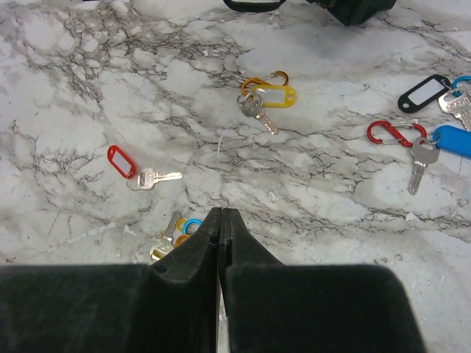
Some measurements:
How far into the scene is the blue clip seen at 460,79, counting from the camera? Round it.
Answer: 0.27m.
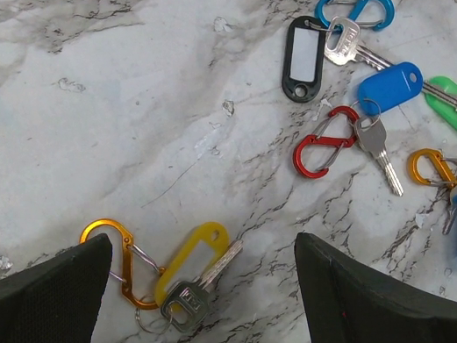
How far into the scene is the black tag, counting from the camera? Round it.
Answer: 0.19m.
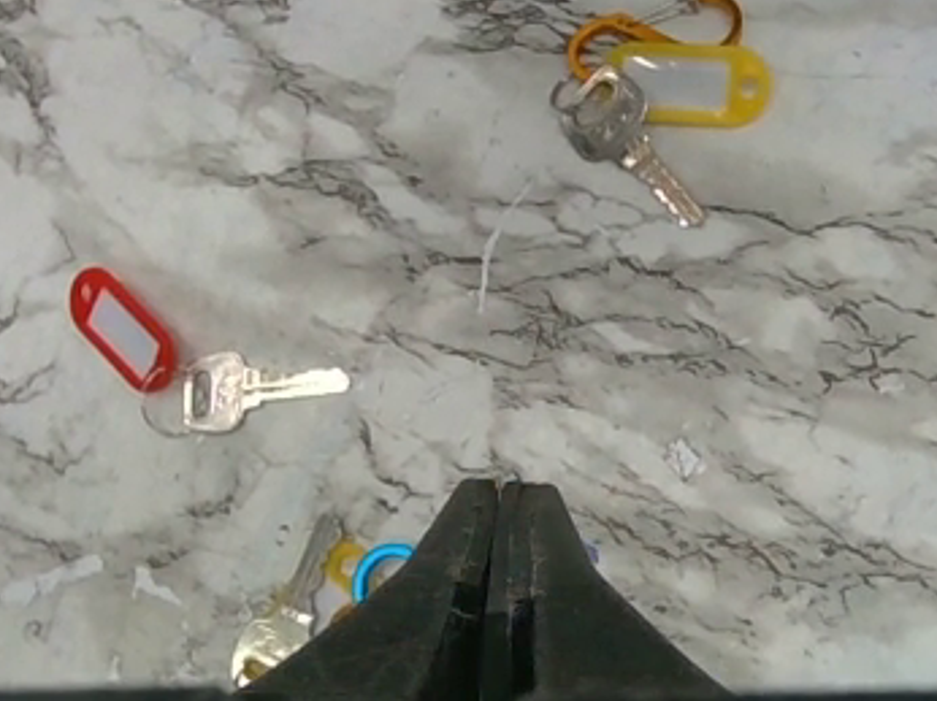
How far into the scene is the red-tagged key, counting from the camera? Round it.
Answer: 0.33m.
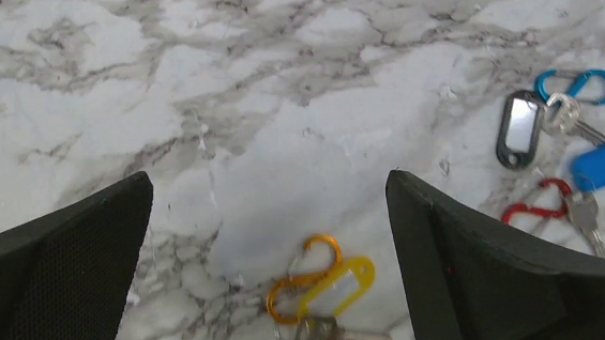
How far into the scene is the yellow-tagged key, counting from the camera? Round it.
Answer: 0.23m.
